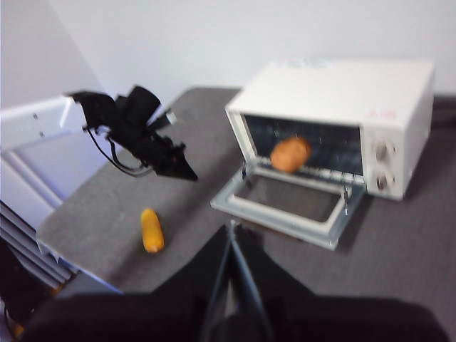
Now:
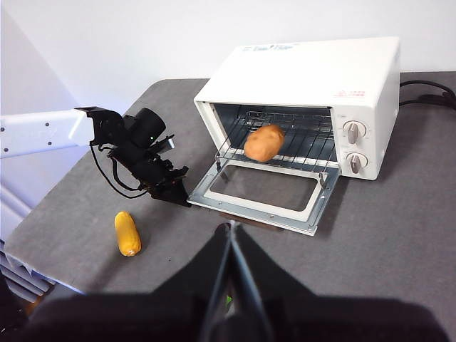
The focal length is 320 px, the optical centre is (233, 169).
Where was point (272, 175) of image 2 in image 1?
[296, 186]
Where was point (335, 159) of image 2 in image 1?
[361, 176]
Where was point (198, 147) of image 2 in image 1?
[225, 153]
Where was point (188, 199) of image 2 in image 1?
[211, 202]
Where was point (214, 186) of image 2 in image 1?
[237, 191]
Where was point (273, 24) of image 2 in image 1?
[307, 39]
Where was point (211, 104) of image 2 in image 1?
[241, 115]
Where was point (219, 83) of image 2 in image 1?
[252, 96]
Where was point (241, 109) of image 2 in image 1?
[271, 121]
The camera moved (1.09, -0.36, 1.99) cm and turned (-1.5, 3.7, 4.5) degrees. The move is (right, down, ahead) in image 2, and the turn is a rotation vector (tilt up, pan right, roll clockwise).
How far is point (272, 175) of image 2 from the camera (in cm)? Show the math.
In image 1: (296, 186)
Lens distortion: small
With the camera's turn undone = (296, 186) rotated by (1.5, -3.7, -4.5) degrees = (276, 173)
Parallax in x = 276 − 272 = 4 px, too small to triangulate
Depth by eye ≈ 74.5 cm
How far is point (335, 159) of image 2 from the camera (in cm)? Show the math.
In image 1: (361, 176)
Lens distortion: small
With the camera's turn undone = (361, 176) rotated by (1.5, -3.7, -4.5) degrees = (337, 159)
Parallax in x = 337 − 335 = 2 px, too small to triangulate
Depth by eye ≈ 64.2 cm
